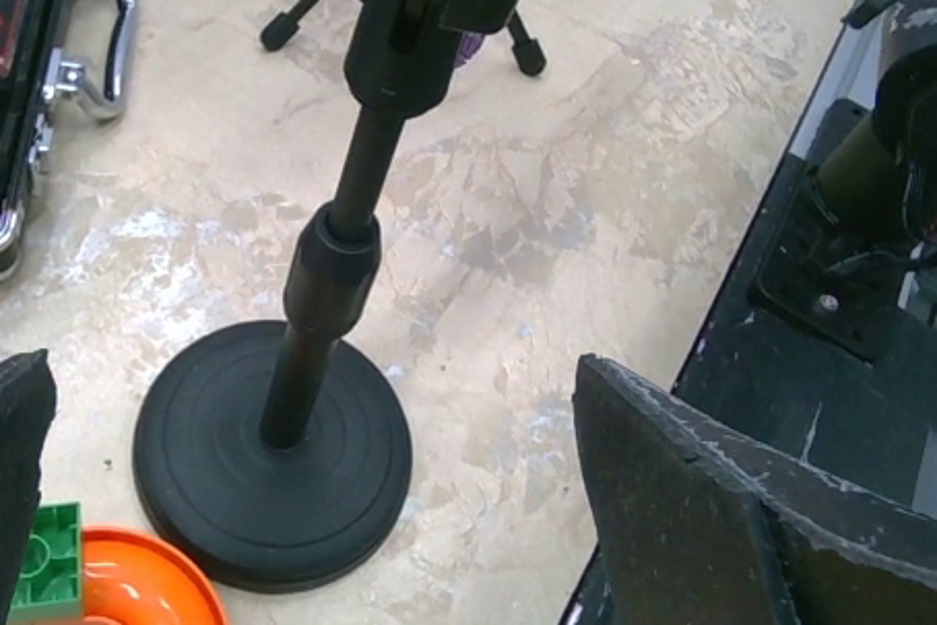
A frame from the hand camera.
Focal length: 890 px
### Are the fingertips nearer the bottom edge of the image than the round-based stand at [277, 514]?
No

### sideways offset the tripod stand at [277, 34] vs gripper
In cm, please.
Left 3.7 cm

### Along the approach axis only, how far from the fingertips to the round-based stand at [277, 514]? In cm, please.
5.8 cm

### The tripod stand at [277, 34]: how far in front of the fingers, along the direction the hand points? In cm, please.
32.7 cm

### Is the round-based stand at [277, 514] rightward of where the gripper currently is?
No

